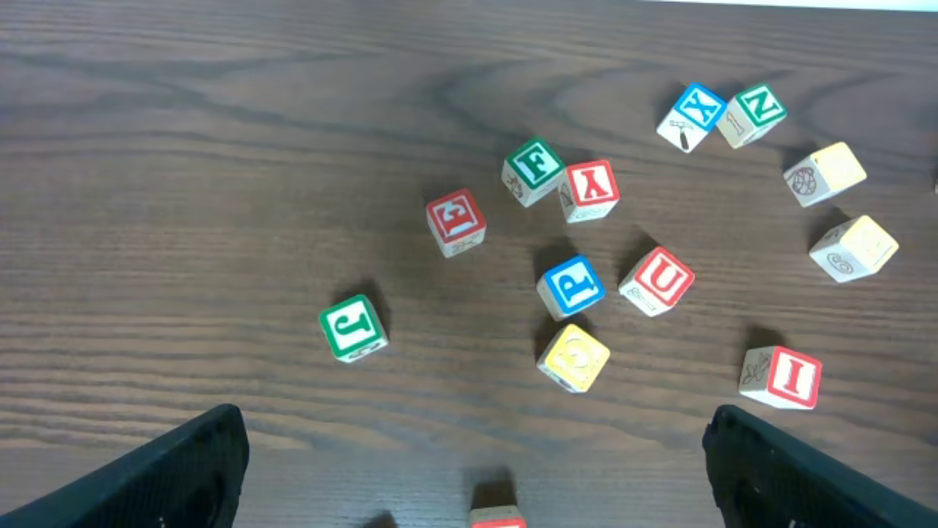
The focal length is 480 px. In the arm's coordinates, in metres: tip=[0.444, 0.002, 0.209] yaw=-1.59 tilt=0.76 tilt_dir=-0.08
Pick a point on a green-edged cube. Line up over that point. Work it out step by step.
Green-edged cube: at (353, 329)
Spot straight below the gripper: (450, 419)
Offset right in the image ≈ -0.059 m
Offset up in the image ≈ 0.051 m
Image right, in the arm's axes = (cos(yaw), sin(yaw)) = (cos(-1.59), sin(-1.59)) = (-0.019, -1.000)
Image up, in the arm's axes = (-sin(yaw), cos(yaw)) = (1.000, -0.019)
Move = offset right × image right + offset up × image up = -0.059 × (-0.019, -1.000) + 0.051 × (1.000, -0.019) = (0.052, 0.058) m
Goal = tip + move = (0.444, 0.002) + (0.052, 0.058) = (0.496, 0.060) m
Length of the move = √(0.052² + 0.058²) = 0.078 m
Lined up already (within 0.02 m)? 0.078 ≥ 0.02, so no
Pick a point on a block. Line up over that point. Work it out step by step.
Block: at (855, 250)
Spot straight below the gripper: (450, 419)
Offset right in the image ≈ 0.261 m
Offset up in the image ≈ 0.106 m
Image right, in the arm's axes = (cos(yaw), sin(yaw)) = (cos(-1.59), sin(-1.59)) = (-0.019, -1.000)
Image up, in the arm's axes = (-sin(yaw), cos(yaw)) = (1.000, -0.019)
Move = offset right × image right + offset up × image up = 0.261 × (-0.019, -1.000) + 0.106 × (1.000, -0.019) = (0.101, -0.263) m
Goal = tip + move = (0.444, 0.002) + (0.101, -0.263) = (0.545, -0.261) m
Length of the move = √(0.101² + (-0.263)²) = 0.282 m
Lined up already (within 0.02 m)? 0.282 ≥ 0.02, so no
